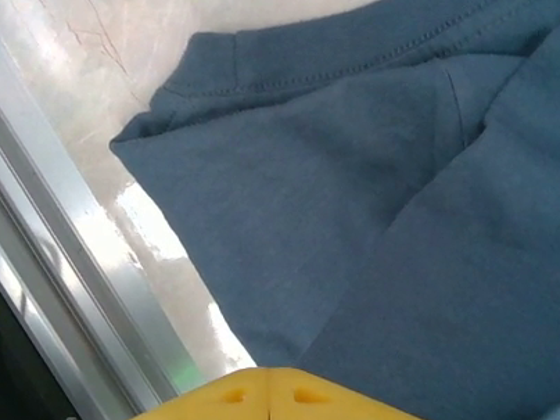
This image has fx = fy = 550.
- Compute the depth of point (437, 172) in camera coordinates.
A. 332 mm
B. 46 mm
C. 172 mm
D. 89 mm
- C
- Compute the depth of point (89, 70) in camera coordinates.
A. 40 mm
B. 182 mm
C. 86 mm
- B
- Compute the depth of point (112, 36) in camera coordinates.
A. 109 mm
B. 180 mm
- B
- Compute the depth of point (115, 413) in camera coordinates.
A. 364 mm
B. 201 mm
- B
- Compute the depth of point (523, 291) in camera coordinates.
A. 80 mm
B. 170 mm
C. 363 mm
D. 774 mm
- B
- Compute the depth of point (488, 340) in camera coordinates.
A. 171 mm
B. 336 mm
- A
